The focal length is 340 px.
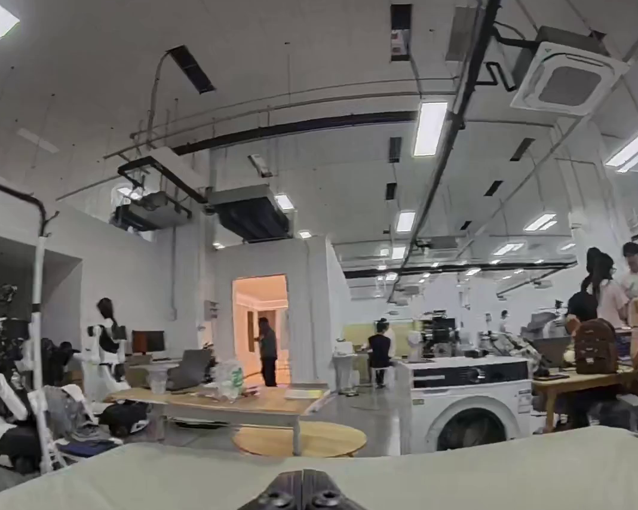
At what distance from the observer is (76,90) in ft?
14.576

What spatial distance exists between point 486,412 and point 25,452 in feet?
9.744

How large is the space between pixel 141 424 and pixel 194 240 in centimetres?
383.6

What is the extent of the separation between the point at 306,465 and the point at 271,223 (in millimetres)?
5320

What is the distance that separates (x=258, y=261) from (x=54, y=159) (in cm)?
503.4

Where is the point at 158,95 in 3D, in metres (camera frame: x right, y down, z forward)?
(-2.652, -2.859, 5.108)

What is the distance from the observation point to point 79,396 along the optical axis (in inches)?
65.44

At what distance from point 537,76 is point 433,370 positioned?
303.9 cm

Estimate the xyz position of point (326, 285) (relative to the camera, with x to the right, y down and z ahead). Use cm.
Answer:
(14.4, 58.0, 645.9)

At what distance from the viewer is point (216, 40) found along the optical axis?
14.006 ft

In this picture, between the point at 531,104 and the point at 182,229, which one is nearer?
the point at 531,104

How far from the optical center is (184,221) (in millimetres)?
6118

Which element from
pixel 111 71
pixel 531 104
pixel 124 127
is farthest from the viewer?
pixel 124 127

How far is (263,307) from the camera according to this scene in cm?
658.5

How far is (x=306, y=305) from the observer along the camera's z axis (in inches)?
250.41

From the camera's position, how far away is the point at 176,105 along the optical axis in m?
5.430

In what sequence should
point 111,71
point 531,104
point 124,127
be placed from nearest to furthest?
1. point 531,104
2. point 111,71
3. point 124,127

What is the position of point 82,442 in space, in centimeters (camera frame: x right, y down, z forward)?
(-135.3, 100.7, 140.5)

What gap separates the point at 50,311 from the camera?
3.996m

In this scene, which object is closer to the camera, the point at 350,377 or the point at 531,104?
the point at 531,104

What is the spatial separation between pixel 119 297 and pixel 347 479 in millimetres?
5176

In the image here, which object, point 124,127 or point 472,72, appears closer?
point 472,72

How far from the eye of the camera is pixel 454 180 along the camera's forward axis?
27.167 ft
